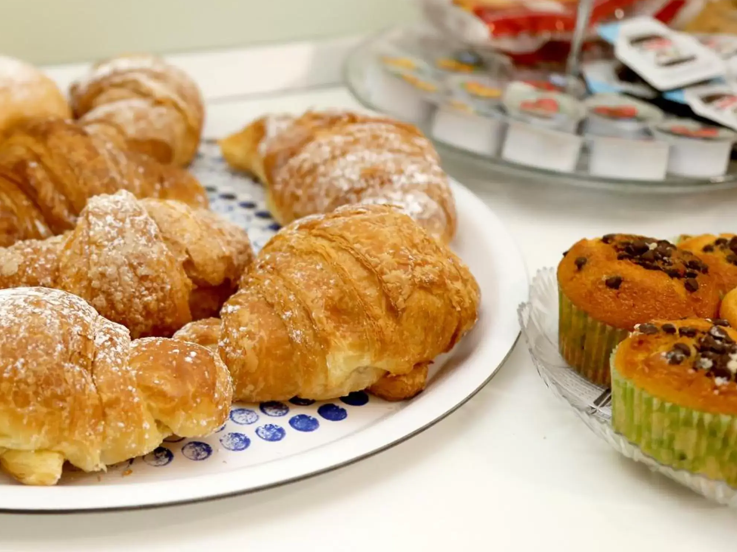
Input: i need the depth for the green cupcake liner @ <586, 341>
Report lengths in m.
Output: 0.545 m
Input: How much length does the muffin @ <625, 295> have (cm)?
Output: 5.8 cm
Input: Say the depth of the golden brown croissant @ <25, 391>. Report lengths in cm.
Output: 48.9 cm
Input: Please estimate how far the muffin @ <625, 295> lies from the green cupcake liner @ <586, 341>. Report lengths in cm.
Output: 2.3 cm
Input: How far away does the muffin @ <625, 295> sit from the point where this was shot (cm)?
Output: 54.1 cm
